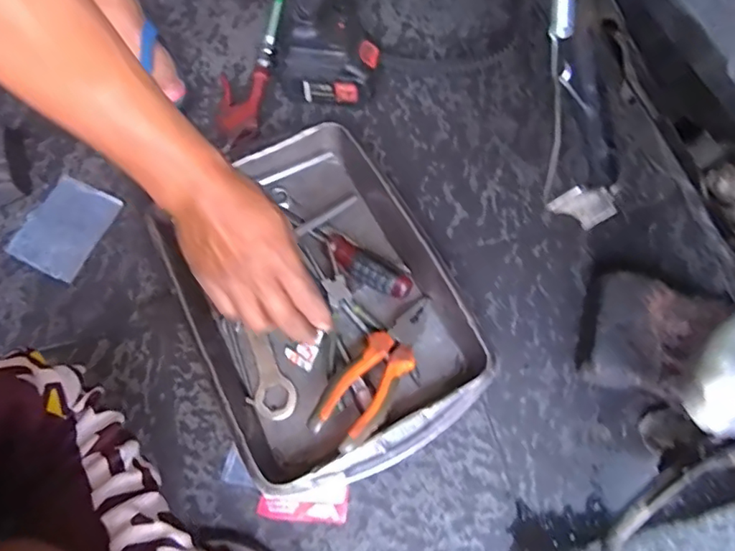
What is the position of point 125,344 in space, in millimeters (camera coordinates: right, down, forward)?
(-253, 72, 565)

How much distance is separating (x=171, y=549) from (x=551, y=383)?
1.245 feet

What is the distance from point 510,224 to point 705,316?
208 mm

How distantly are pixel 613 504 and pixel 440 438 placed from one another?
0.526ft

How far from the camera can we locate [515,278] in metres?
0.576

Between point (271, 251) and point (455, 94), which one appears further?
point (455, 94)

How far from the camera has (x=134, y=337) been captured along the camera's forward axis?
0.567m

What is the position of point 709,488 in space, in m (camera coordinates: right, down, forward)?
(0.308, 0.192, 0.488)

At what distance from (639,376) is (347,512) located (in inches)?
11.40

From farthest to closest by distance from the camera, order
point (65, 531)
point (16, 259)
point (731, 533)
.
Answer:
1. point (16, 259)
2. point (731, 533)
3. point (65, 531)

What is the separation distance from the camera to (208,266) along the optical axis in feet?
1.385

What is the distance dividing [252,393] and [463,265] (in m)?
0.257

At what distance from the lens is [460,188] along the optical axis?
2.049 ft

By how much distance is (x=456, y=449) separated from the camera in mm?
512

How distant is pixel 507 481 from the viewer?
49.8 centimetres

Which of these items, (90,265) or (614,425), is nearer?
(614,425)

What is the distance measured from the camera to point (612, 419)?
51.6cm

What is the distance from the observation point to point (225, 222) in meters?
0.403

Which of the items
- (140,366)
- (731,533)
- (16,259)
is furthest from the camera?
(16,259)

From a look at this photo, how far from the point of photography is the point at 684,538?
18.64 inches

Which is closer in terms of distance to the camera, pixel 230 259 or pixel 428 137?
pixel 230 259

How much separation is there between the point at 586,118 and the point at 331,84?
35.4cm

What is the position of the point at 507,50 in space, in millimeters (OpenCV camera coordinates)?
(177, -284, 685)
